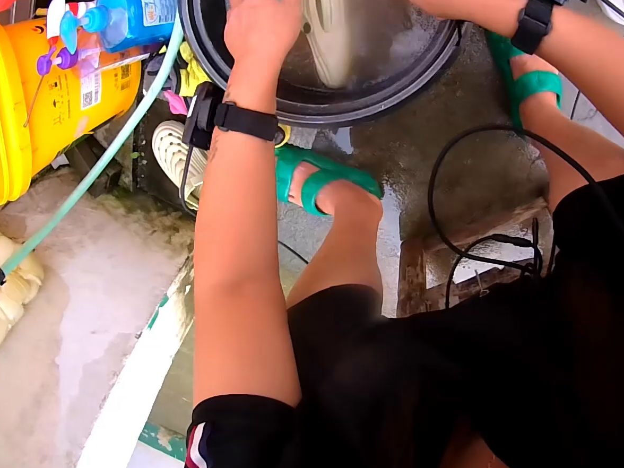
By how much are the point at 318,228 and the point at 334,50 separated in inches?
17.78

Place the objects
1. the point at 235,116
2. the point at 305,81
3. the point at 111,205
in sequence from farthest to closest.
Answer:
the point at 111,205, the point at 305,81, the point at 235,116

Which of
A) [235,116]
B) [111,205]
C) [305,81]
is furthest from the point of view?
[111,205]

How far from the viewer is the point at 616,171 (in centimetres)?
19.5

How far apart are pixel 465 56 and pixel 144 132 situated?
2.425 feet

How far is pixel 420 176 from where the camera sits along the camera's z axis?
25.01 inches

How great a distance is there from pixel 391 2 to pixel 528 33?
24.8cm

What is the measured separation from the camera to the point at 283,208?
29.79 inches

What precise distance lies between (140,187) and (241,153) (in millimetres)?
665

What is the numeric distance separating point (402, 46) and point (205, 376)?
0.457 meters

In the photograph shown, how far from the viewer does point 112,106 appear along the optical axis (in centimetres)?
55.7

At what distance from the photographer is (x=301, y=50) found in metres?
0.446

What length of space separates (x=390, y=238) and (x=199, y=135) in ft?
1.844

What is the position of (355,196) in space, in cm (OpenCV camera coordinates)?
(8.0, -6.8, 59.5)

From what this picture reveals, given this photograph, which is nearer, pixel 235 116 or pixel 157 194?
pixel 235 116

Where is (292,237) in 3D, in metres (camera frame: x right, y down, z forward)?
(-0.048, 0.008, 0.799)

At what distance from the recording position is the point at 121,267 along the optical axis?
0.604 metres

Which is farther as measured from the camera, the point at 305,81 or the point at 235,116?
the point at 305,81

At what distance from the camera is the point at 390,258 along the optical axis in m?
0.800

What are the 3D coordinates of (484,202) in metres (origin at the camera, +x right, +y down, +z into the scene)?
(0.385, -0.065, 0.659)

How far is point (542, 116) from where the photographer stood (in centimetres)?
38.3

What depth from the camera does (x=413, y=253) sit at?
70.1cm
